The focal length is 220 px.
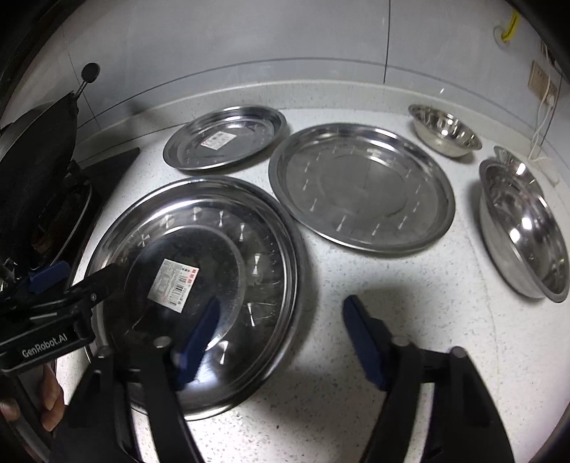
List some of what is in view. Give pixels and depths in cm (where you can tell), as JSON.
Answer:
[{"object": "small plate", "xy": [224, 139], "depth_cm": 24.3}, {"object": "large plate", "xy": [192, 285]}, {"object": "bowls", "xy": [524, 224]}, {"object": "medium plate", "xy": [360, 185], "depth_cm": 18.4}]

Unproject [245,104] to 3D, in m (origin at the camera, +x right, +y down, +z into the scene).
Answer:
(-0.057, -0.210, 0.288)

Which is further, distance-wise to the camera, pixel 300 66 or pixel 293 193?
pixel 300 66

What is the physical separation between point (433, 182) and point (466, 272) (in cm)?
10.9

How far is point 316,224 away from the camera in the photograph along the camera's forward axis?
6.21 inches

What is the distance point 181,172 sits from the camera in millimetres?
209

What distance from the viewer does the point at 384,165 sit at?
204mm

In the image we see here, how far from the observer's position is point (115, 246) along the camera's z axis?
155mm

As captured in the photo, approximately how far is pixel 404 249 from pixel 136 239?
0.22 metres

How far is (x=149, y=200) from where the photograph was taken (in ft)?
0.56

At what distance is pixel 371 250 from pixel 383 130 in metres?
0.18

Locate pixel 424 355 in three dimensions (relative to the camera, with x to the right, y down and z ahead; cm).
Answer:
(5.4, 4.4, 6.2)

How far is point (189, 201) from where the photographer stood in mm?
182

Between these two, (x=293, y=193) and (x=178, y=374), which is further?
(x=293, y=193)

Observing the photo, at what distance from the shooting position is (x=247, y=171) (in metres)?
0.20

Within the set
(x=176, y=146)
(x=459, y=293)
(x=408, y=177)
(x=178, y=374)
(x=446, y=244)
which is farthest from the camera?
(x=176, y=146)

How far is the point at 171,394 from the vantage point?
4.6cm

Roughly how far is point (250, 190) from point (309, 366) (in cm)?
13.5
